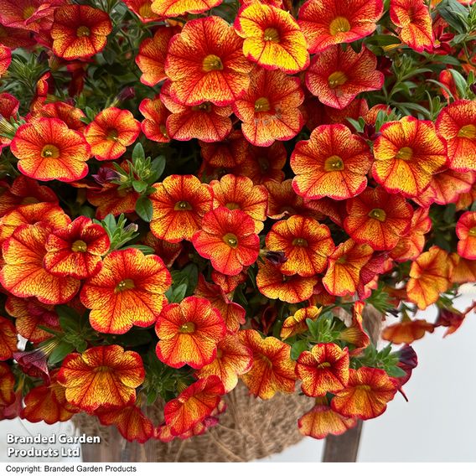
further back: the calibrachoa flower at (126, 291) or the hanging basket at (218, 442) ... hanging basket
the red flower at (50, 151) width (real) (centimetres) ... 3.0
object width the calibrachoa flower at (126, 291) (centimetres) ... 3.4
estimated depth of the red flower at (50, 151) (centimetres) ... 36.6
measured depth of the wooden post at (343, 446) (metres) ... 0.525
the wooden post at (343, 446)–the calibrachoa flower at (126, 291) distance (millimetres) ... 218
